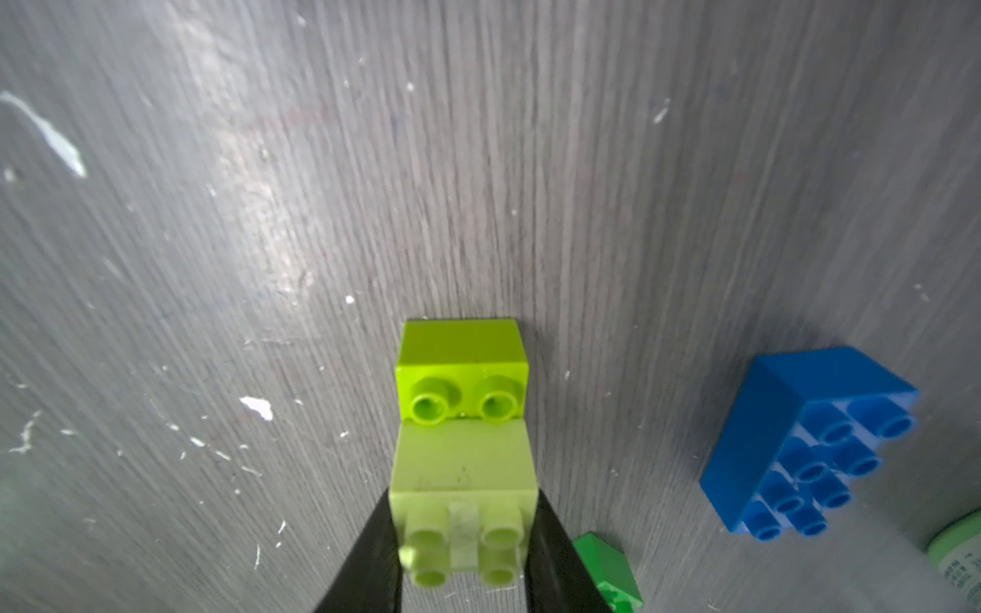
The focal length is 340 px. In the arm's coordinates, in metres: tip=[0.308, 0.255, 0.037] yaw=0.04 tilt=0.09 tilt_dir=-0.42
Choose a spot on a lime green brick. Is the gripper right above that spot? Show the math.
Lime green brick: at (461, 352)
Where the gripper would land: (477, 505)
Error right in the picture ~ -0.003 m
Error up in the picture ~ 0.042 m
Picture right, in the arm's axes = (cos(yaw), sin(yaw)) = (cos(0.04), sin(0.04)) = (0.999, 0.040)
Picture up, in the arm's axes = (-sin(yaw), cos(yaw)) = (-0.040, 0.999)
Move = error right * picture right + error up * picture up = -0.003 * (0.999, 0.040) + 0.042 * (-0.040, 0.999) = (-0.005, 0.042) m
New position = tip + move = (0.308, 0.255) + (-0.005, 0.042) = (0.303, 0.297) m
Distance to move = sqrt((-0.005)**2 + 0.042**2) = 0.042 m
Lined up (within 0.02 m)? 0.042 >= 0.02, so no
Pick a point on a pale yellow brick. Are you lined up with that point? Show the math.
Pale yellow brick: at (461, 469)
Where the gripper would land: (477, 505)
Error right in the picture ~ -0.005 m
Error up in the picture ~ 0.026 m
Picture right, in the arm's axes = (cos(yaw), sin(yaw)) = (cos(0.04), sin(0.04)) = (0.999, 0.040)
Picture up, in the arm's axes = (-sin(yaw), cos(yaw)) = (-0.040, 0.999)
Move = error right * picture right + error up * picture up = -0.005 * (0.999, 0.040) + 0.026 * (-0.040, 0.999) = (-0.006, 0.026) m
New position = tip + move = (0.308, 0.255) + (-0.006, 0.026) = (0.302, 0.281) m
Distance to move = sqrt((-0.006)**2 + 0.026**2) = 0.027 m
Lined up (within 0.02 m)? 0.027 >= 0.02, so no
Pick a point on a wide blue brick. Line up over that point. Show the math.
Wide blue brick: at (808, 439)
Where the gripper would land: (477, 505)
Error right in the picture ~ 0.098 m
Error up in the picture ~ 0.012 m
Picture right, in the arm's axes = (cos(yaw), sin(yaw)) = (cos(0.04), sin(0.04)) = (0.999, 0.040)
Picture up, in the arm's axes = (-sin(yaw), cos(yaw)) = (-0.040, 0.999)
Move = error right * picture right + error up * picture up = 0.098 * (0.999, 0.040) + 0.012 * (-0.040, 0.999) = (0.097, 0.016) m
New position = tip + move = (0.308, 0.255) + (0.097, 0.016) = (0.405, 0.271) m
Distance to move = sqrt(0.097**2 + 0.016**2) = 0.098 m
Lined up before the move (within 0.02 m)? 0.098 >= 0.02, so no
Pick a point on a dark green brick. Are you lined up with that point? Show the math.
Dark green brick: at (606, 576)
Where the gripper would land: (477, 505)
Error right in the picture ~ 0.054 m
Error up in the picture ~ -0.067 m
Picture right, in the arm's axes = (cos(yaw), sin(yaw)) = (cos(0.04), sin(0.04)) = (0.999, 0.040)
Picture up, in the arm's axes = (-sin(yaw), cos(yaw)) = (-0.040, 0.999)
Move = error right * picture right + error up * picture up = 0.054 * (0.999, 0.040) + (-0.067) * (-0.040, 0.999) = (0.057, -0.065) m
New position = tip + move = (0.308, 0.255) + (0.057, -0.065) = (0.365, 0.190) m
Distance to move = sqrt(0.057**2 + (-0.065)**2) = 0.086 m
Lined up (within 0.02 m)? 0.086 >= 0.02, so no
